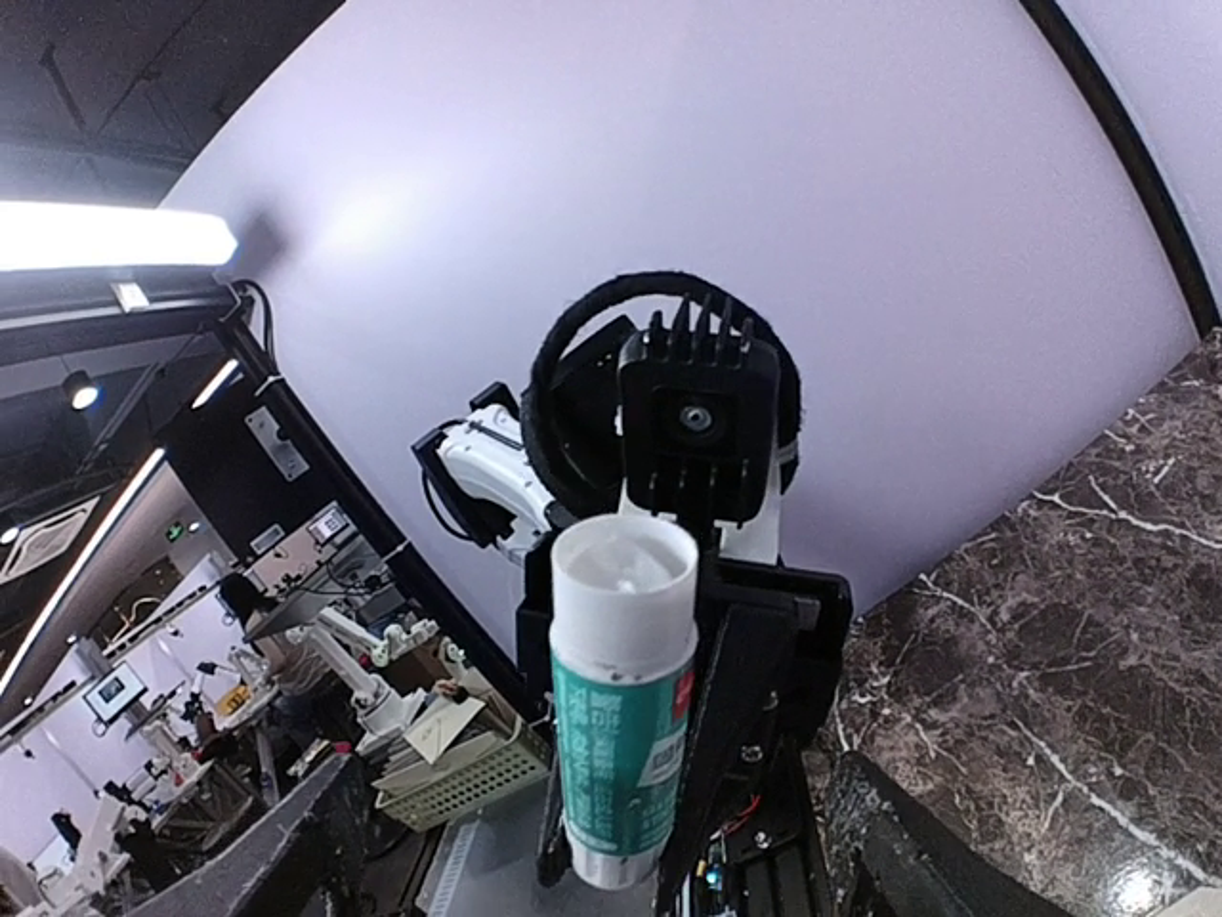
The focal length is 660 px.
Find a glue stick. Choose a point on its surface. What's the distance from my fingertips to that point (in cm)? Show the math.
Where the fingertips would meet: at (595, 792), depth: about 9.4 cm
Glue stick: at (621, 568), depth: about 9.2 cm
Forward = object depth - fingertip depth = 9.2 - 9.4 = -0.2 cm
Right of the fingertips: about 0.4 cm
Down from the fingertips: about -3.7 cm
Straight-line distance = sqrt(forward^2 + right^2 + down^2) = sqrt((-0.2)^2 + 0.4^2 + (-3.7)^2) = 3.7 cm
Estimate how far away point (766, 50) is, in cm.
58.1
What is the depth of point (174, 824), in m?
2.288
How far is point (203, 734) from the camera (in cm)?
280.1
